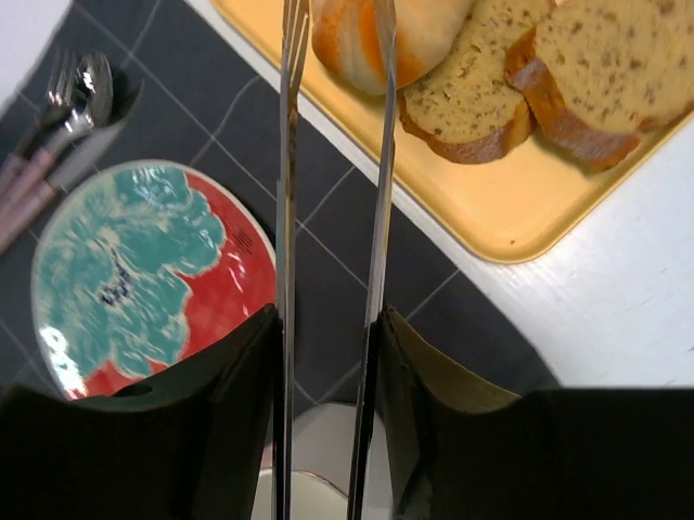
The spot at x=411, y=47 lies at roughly 8.4 in from the camera.
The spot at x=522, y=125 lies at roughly 9.6 in from the camera.
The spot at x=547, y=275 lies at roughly 10.4 in from the camera.
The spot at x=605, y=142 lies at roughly 8.5 in from the camera.
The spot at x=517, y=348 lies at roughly 10.6 in from the camera.
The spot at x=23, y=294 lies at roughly 14.5 in from the camera.
